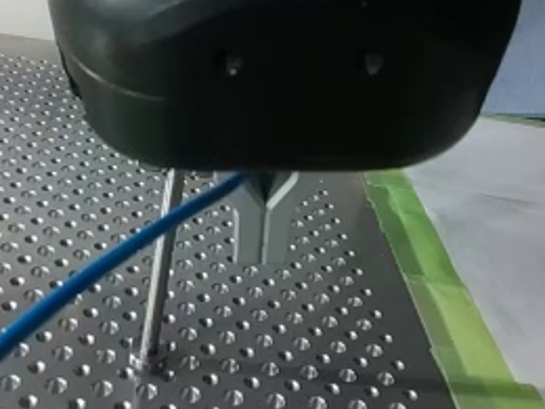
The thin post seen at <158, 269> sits 10.6 inches from the camera.
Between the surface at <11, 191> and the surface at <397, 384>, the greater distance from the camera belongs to the surface at <11, 191>.
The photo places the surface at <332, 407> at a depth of 11.8 inches.
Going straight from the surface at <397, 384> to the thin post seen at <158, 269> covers 5.4 inches.
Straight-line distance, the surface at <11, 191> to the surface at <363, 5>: 14.5 inches.
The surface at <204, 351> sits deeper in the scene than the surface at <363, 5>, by 9.5 inches.
